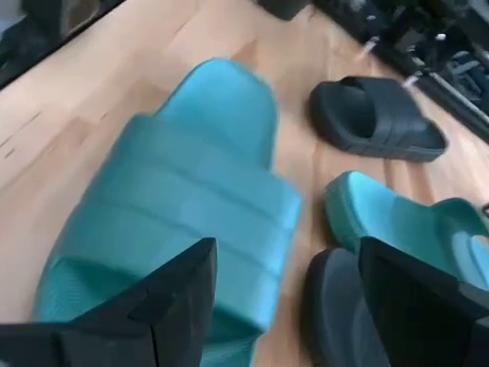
To line the gripper up with the teal slide seen at x=185, y=186, it needs to move 4.4 cm to the left.
Ignoring sideways offset, the teal slide seen at x=185, y=186 is ahead of the fingertips along the gripper's pointing direction by 4.8 cm.
